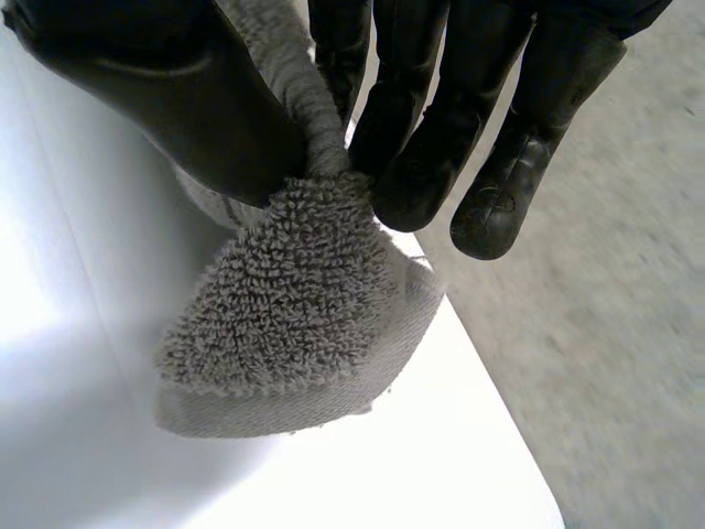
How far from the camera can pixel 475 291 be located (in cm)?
68.1

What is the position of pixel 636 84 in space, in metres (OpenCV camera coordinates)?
(0.375, -0.230, 0.560)

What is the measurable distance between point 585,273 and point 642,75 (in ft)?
0.876

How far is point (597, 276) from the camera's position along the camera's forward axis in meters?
0.593

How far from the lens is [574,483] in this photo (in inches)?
24.46

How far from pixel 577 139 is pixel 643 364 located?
316 mm

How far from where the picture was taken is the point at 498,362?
2.193 ft

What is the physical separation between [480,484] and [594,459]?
0.213 m

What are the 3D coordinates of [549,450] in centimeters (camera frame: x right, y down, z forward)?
(29.6, 28.0, 63.7)

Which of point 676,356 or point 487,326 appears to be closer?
point 676,356

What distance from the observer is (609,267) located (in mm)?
586

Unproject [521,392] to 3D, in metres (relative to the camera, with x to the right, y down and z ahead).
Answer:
(0.261, 0.199, 0.653)

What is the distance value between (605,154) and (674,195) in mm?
97

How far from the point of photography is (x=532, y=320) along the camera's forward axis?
0.640m

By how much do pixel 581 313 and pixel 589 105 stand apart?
0.287 meters

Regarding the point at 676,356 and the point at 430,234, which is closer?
the point at 676,356

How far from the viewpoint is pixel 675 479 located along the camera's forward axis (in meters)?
0.560

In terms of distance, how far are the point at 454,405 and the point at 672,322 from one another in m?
0.300

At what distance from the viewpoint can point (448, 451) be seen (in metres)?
0.502

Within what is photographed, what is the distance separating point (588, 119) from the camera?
1.935 feet

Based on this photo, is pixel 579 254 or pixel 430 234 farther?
pixel 430 234
